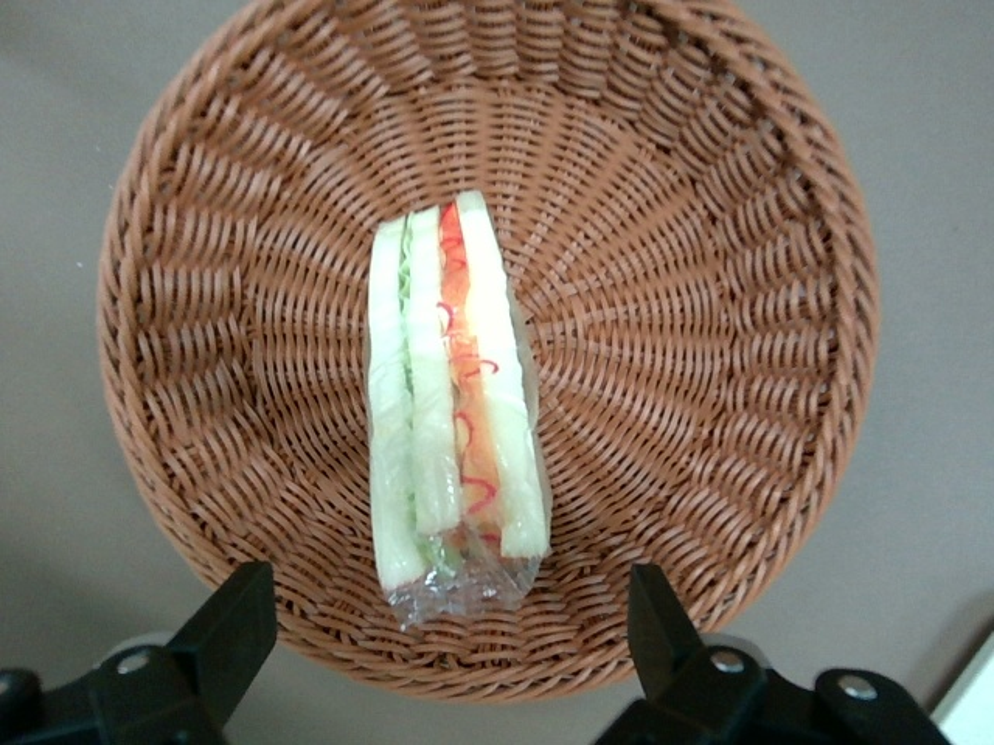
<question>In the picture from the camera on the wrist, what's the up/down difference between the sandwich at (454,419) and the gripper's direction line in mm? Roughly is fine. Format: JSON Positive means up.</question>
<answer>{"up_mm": 38}</answer>
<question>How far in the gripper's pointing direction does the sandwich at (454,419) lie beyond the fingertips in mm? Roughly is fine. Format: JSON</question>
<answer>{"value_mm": 21}</answer>
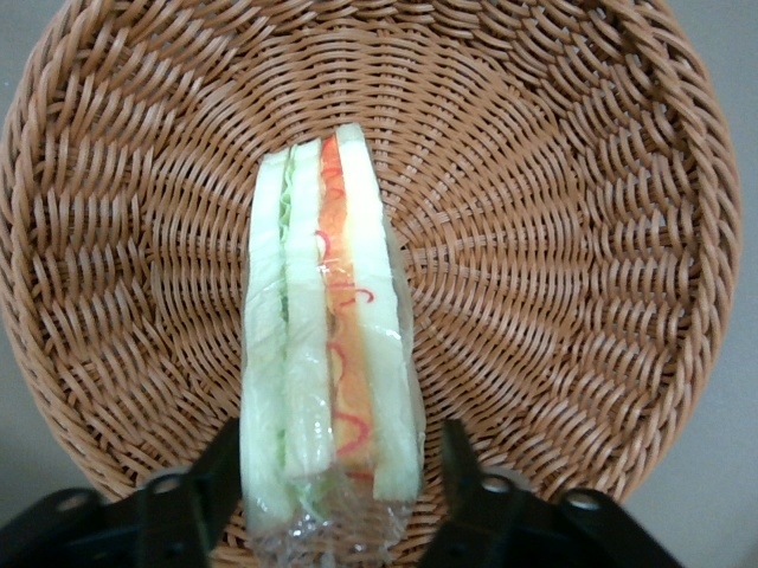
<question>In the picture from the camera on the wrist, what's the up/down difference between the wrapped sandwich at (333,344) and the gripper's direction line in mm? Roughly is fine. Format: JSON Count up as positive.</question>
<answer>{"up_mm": 41}</answer>
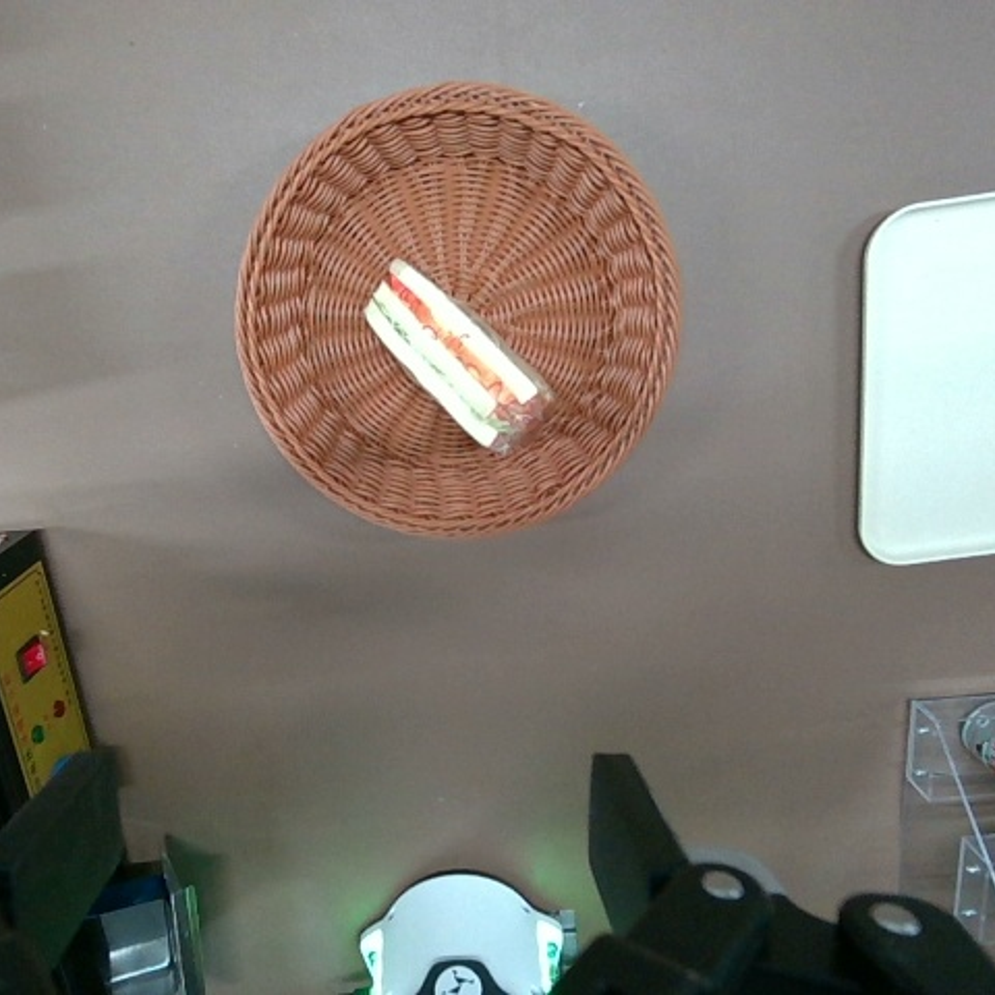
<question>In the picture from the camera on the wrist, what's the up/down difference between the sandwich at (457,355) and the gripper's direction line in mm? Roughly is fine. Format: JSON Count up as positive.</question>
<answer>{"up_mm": 89}</answer>
